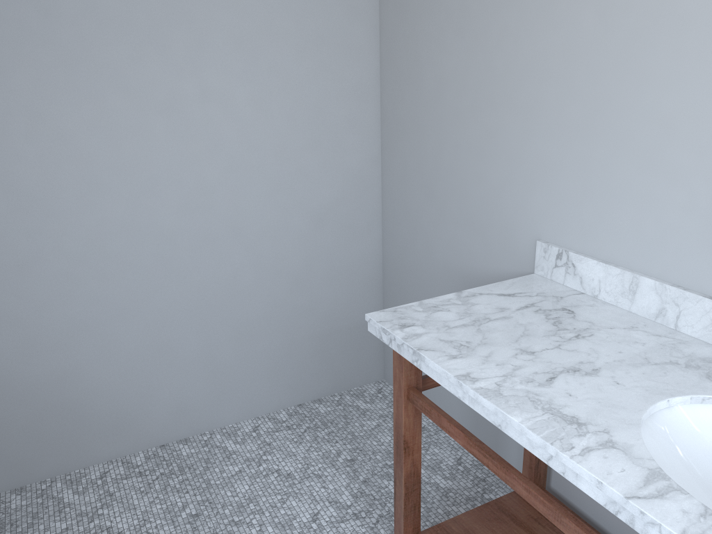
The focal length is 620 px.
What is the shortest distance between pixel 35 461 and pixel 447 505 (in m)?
1.59

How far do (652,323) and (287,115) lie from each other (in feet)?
5.13

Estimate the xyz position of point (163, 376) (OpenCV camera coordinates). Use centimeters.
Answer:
(-80, 45, 254)

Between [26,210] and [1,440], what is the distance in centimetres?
88

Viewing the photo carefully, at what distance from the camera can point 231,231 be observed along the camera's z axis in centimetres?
251

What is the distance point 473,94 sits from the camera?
2.11m

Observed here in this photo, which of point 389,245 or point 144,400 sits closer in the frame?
point 144,400

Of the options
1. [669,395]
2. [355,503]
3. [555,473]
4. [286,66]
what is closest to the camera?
[669,395]

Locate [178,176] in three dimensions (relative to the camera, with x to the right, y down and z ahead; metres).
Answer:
(-0.68, -0.34, 2.35)

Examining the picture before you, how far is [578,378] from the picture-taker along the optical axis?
1.34 meters

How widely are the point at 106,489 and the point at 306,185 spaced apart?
1431 millimetres

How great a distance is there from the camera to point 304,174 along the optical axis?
259 centimetres

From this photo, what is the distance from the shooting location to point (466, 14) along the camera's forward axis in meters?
2.07

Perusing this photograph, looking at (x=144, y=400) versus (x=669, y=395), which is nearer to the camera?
(x=669, y=395)

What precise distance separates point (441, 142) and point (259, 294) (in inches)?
39.1

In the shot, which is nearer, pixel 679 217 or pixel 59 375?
pixel 679 217

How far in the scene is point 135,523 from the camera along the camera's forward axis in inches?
86.0

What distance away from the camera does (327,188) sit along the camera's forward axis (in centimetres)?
266

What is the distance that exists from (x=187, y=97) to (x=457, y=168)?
1030mm

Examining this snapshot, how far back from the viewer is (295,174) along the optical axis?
2568mm

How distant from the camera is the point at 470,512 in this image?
6.44 ft

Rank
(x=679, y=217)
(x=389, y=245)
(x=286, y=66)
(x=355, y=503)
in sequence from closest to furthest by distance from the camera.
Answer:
(x=679, y=217)
(x=355, y=503)
(x=286, y=66)
(x=389, y=245)

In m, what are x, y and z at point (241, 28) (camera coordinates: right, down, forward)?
(-0.43, -0.89, 2.30)
